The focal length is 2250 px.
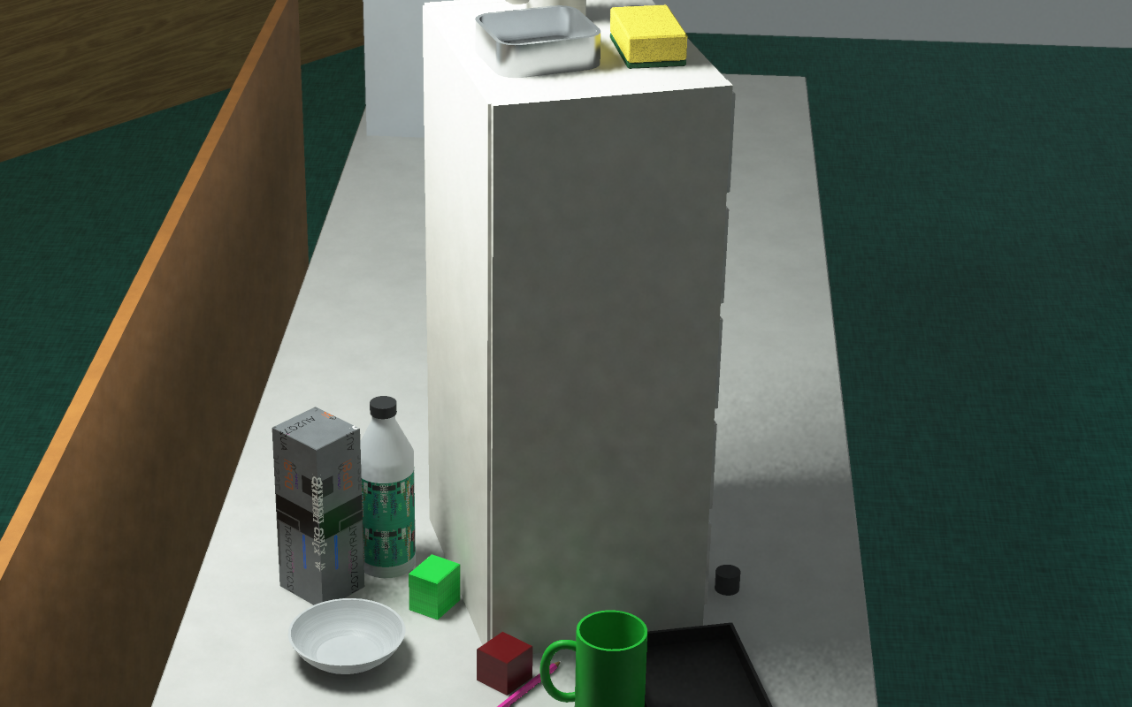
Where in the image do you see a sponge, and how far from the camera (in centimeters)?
[648, 36], 222.3 centimeters

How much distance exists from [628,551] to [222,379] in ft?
3.95

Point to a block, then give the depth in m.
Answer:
(434, 587), 2.484 m

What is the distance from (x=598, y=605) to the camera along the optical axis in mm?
2445

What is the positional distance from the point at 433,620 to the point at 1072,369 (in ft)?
9.31

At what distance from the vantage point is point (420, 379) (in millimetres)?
2999

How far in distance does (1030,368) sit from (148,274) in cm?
262.2

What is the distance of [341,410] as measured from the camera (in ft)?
9.58

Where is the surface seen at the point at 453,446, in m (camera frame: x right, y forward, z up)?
(-0.125, 2.498, -0.103)

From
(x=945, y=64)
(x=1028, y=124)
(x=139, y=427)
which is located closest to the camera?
(x=139, y=427)

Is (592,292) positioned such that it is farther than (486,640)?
No

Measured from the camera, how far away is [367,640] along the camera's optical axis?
246.1 cm

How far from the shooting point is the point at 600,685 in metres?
2.29

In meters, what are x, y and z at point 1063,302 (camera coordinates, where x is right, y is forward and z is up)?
(1.176, 5.324, 0.120)

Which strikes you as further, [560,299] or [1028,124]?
[1028,124]

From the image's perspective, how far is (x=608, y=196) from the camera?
87.31 inches

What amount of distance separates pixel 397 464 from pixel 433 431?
4.00 inches

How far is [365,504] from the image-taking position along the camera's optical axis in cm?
253.8

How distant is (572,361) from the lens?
229.4cm
